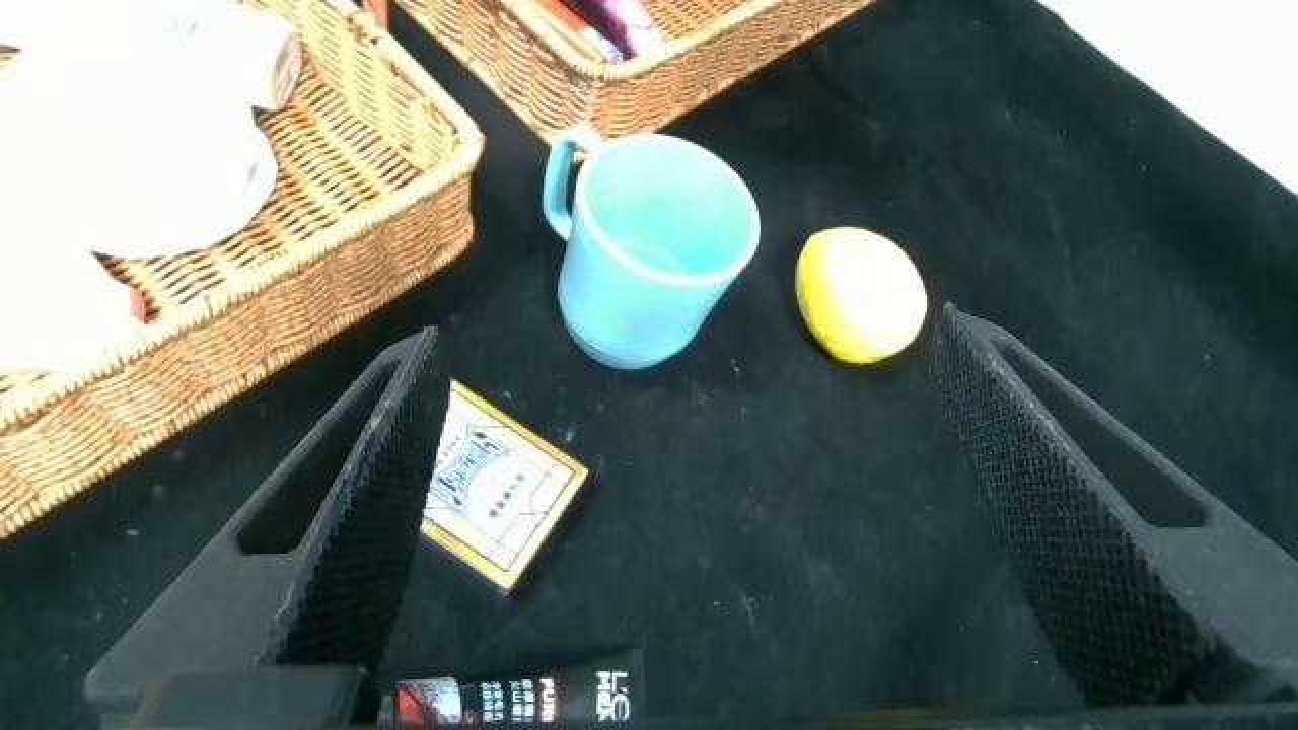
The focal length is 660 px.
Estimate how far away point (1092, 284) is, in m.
0.456
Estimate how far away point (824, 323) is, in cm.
35.7
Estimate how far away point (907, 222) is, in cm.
44.4
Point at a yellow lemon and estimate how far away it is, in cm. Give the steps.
Position in the image: (862, 295)
Edge pixels: (861, 228), (861, 363)
Size in the image = 363 − 228 = 135 px
Actual size ≈ 7.4 cm
Depth = focal length × actual size ÷ size in the image = 660 × 7.4 ÷ 135 = 36.2 cm
